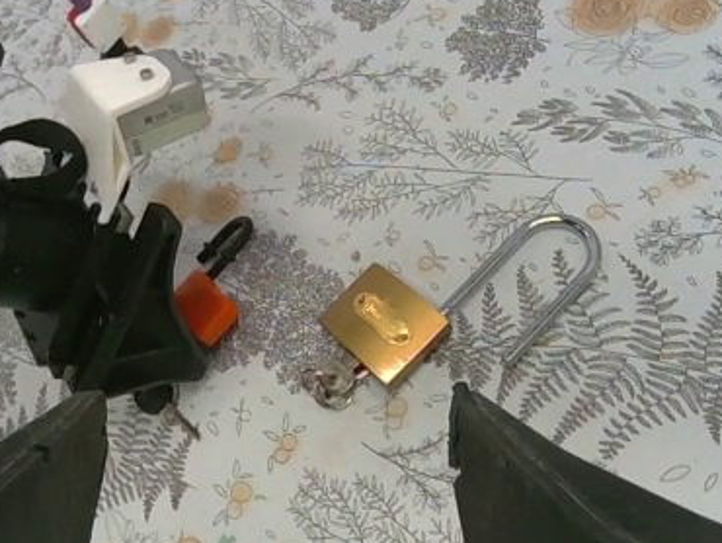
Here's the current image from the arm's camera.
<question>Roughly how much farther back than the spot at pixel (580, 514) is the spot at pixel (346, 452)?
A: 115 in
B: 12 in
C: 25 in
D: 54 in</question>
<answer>B: 12 in</answer>
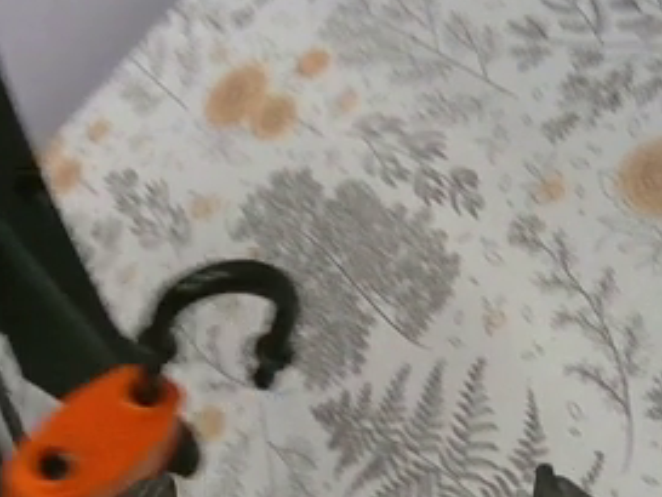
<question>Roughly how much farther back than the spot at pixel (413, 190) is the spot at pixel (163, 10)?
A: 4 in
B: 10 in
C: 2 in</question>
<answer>B: 10 in</answer>
